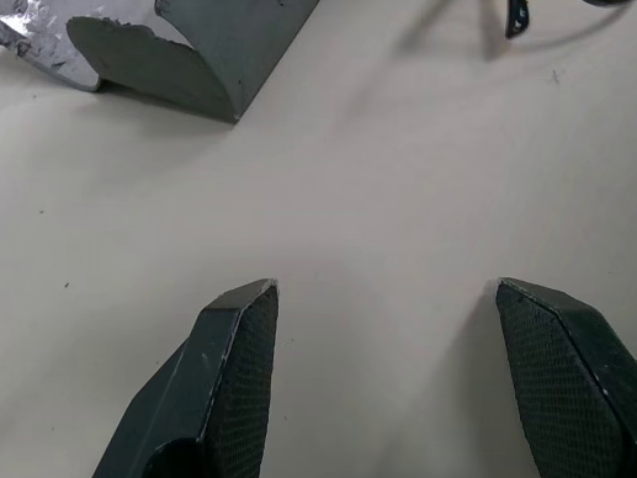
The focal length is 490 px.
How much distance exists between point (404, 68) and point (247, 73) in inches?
1.82

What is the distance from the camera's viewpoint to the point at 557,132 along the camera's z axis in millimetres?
116

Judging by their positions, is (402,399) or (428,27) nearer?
(402,399)

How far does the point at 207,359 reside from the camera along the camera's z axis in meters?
0.07

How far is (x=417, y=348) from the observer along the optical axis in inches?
3.98

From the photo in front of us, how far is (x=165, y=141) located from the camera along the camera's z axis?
0.516 feet

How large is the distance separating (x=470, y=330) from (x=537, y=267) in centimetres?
2.0

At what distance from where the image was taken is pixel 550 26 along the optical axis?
5.03 inches

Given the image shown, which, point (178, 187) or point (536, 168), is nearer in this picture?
point (536, 168)

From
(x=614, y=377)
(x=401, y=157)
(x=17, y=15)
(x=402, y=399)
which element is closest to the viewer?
(x=614, y=377)

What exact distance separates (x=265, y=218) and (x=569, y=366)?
0.271 feet

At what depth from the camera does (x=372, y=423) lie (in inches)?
3.78

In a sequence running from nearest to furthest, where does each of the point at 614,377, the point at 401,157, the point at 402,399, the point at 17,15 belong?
the point at 614,377
the point at 402,399
the point at 401,157
the point at 17,15

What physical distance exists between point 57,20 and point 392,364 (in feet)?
0.58

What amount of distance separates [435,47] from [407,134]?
0.105 ft

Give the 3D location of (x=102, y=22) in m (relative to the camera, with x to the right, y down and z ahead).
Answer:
(-0.059, -0.060, 0.138)

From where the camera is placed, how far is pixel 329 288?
113mm

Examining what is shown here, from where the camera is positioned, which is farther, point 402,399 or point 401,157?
point 401,157

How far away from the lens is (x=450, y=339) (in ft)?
0.33

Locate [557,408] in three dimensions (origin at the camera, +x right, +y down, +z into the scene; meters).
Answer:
(0.037, 0.027, 0.073)

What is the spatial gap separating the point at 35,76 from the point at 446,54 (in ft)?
0.53

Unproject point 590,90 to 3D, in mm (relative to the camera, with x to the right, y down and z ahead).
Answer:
(67, -37, 117)

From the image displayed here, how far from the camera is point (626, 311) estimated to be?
0.09 meters
